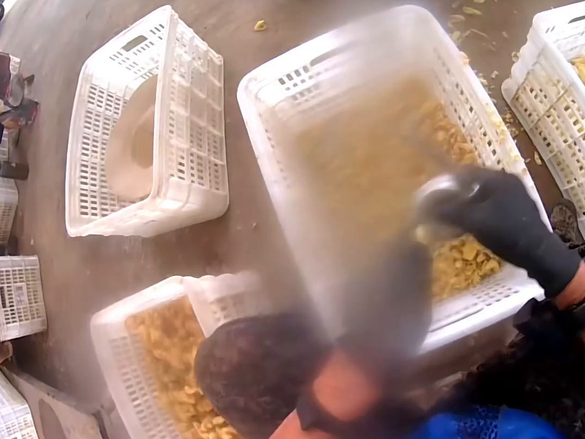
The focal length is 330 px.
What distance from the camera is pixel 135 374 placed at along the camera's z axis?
2.257ft

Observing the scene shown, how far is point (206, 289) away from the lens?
60.5cm

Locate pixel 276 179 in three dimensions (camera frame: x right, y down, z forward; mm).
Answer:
(-26, -60, 508)

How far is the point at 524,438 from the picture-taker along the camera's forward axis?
22.6 centimetres

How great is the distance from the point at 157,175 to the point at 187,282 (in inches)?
8.30

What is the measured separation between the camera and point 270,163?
51.8 centimetres

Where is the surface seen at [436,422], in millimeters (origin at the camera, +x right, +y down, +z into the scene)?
(139, 205, 267)

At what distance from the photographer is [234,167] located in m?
0.85

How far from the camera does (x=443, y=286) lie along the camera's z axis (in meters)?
0.32

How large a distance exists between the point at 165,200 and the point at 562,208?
81.5cm

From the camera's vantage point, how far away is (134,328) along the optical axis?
0.73m

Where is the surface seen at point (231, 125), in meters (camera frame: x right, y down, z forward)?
(-0.172, -0.254, 0.869)

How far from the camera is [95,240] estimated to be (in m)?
1.05

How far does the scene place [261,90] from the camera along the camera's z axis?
1.893ft
